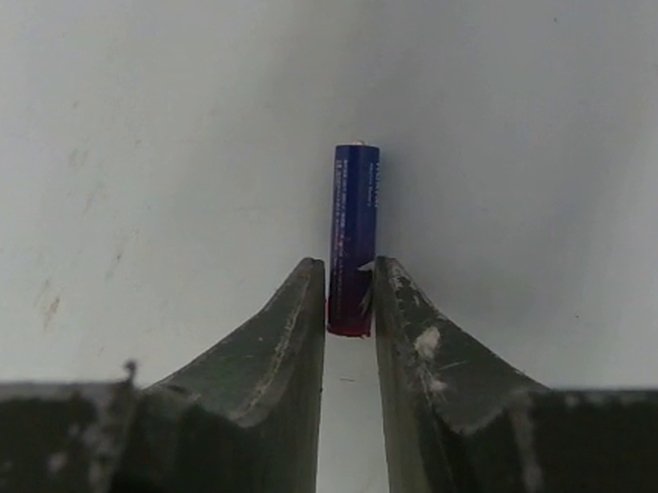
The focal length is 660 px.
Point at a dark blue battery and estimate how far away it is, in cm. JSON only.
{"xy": [353, 244], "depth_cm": 14.7}
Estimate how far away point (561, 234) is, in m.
0.14
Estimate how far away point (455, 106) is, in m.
0.15
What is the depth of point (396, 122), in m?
0.15
